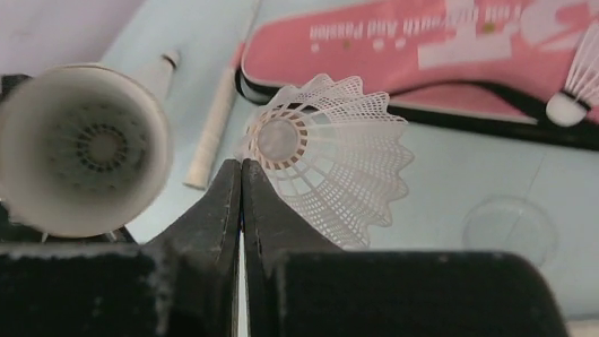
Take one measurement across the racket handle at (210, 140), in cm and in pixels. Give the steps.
True size ≈ 16.2 cm
Opposite edges: (194, 187), (236, 69)
Size in pixels = √((236 - 194)² + (187 - 69)²) = 125 px
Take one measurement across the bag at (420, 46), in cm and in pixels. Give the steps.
True size ≈ 35.0 cm
Opposite edges: (246, 46), (576, 46)
Size in pixels = 576 - 246 = 330 px
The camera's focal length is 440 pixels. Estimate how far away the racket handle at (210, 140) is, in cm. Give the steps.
Depth = focal length × true size / size in pixels = 440 × 16.2 / 125 = 57.0 cm
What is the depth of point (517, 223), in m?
0.360
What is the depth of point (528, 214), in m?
0.359
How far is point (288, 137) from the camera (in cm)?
18.3
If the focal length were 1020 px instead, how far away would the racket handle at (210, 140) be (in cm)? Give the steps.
Depth = focal length × true size / size in pixels = 1020 × 16.2 / 125 = 132.2 cm
